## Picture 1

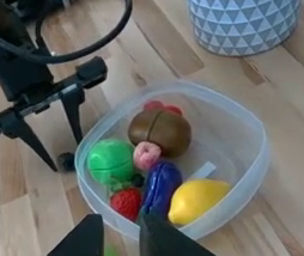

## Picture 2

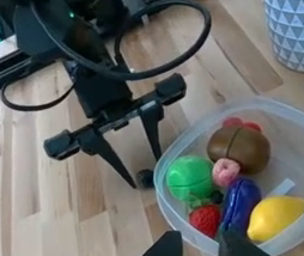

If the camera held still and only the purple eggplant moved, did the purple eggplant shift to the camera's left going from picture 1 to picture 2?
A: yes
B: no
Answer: B
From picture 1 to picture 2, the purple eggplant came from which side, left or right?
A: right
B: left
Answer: B
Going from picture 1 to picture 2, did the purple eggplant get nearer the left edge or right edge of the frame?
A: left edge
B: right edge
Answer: B
